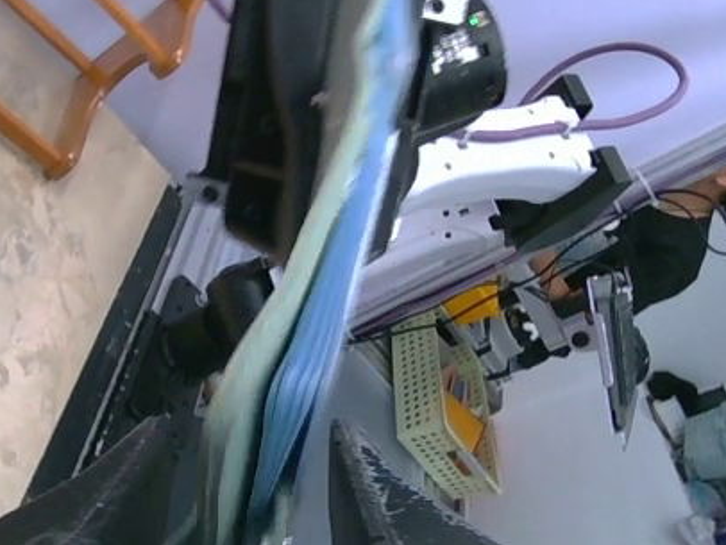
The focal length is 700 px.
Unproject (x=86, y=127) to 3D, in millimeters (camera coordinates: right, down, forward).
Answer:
(-276, -145, 679)

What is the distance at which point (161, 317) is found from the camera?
68.8 centimetres

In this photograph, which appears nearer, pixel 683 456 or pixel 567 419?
pixel 683 456

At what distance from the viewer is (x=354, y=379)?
1022 millimetres

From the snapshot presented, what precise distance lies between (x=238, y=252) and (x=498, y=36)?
0.617 m

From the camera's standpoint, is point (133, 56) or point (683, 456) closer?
point (133, 56)

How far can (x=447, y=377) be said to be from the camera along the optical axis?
1122 mm

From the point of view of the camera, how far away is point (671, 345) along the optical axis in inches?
133.49

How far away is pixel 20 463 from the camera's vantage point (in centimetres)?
48.0

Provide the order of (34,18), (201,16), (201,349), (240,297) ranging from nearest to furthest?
(240,297)
(201,349)
(34,18)
(201,16)

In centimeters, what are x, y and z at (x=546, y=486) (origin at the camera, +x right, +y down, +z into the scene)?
(84.2, 99.4, 325.3)

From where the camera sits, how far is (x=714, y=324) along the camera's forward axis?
129.63 inches

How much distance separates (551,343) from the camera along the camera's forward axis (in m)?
1.022

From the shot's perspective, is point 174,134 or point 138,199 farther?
point 174,134

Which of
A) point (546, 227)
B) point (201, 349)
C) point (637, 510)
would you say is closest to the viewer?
point (546, 227)

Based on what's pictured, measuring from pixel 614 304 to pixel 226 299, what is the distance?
0.458 meters

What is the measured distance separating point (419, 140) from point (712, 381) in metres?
3.597

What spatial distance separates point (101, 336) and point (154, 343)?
0.187 feet

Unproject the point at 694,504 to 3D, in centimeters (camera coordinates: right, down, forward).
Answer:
(135.8, 95.9, 293.7)

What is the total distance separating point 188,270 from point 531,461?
294.4 cm

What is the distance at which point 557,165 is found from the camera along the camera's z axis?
19.08 inches

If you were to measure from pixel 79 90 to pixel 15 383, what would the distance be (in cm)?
36.2

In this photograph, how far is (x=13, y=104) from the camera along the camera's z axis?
0.647 meters
